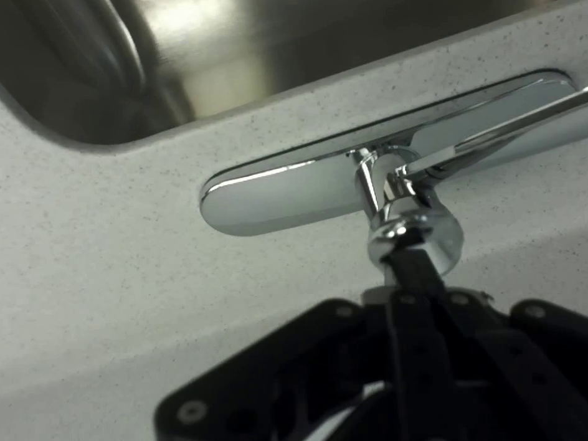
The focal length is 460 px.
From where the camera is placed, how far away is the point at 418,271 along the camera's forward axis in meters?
0.14

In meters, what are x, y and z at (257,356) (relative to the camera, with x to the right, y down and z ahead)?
(-0.008, 0.030, 0.103)

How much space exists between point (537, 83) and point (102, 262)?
0.32 metres

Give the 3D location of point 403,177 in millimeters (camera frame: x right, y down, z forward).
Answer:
(62, -24, 255)

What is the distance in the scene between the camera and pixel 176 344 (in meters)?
0.43

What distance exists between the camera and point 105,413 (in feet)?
1.33

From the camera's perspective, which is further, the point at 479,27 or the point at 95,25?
the point at 95,25

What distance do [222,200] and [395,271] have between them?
17.8cm

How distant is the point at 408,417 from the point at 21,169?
0.28 metres

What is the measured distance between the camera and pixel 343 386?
12.3 centimetres

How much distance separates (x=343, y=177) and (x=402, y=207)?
0.07 m

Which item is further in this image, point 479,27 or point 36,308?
point 36,308

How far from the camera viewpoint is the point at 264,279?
383mm

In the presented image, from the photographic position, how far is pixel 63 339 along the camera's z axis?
41.1 centimetres

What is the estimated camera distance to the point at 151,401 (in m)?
0.40

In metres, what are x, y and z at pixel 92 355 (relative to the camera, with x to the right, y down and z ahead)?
(-0.185, 0.124, 0.432)

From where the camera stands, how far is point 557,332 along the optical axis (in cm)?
10.8

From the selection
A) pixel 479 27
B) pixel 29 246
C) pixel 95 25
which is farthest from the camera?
pixel 95 25

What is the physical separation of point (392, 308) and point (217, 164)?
0.646 feet

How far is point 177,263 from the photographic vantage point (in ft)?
1.17

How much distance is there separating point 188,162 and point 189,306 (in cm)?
15.5

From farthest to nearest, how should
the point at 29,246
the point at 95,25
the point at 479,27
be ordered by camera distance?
the point at 95,25
the point at 29,246
the point at 479,27
